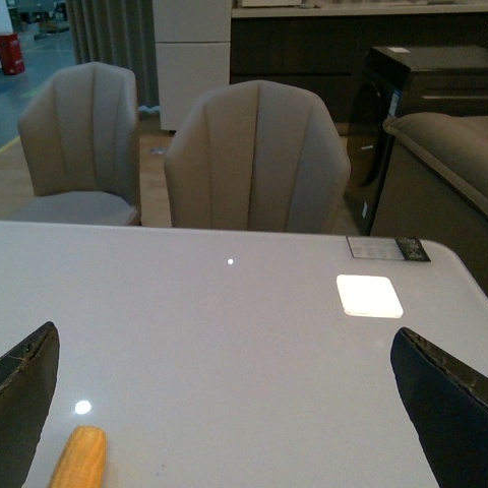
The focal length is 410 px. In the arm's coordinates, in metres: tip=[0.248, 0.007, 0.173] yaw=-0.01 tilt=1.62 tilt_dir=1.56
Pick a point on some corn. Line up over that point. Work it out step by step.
Corn: at (81, 463)
Spot straight below the gripper: below the picture
Offset right in the picture: about -0.119 m
Offset up in the picture: about 0.162 m
Picture right, in the arm's axes = (cos(yaw), sin(yaw)) = (cos(-0.01), sin(-0.01)) = (1.000, -0.010)
Picture up, in the arm's axes = (-sin(yaw), cos(yaw)) = (0.010, 1.000)
Move = offset right * picture right + offset up * picture up = -0.119 * (1.000, -0.010) + 0.162 * (0.010, 1.000) = (-0.117, 0.163) m
New position = tip + move = (0.248, 0.007) + (-0.117, 0.163) = (0.131, 0.170) m
Distance to move = sqrt((-0.117)^2 + 0.163^2) = 0.201 m
Lined up before moving (within 0.02 m)? 0.201 >= 0.02, so no
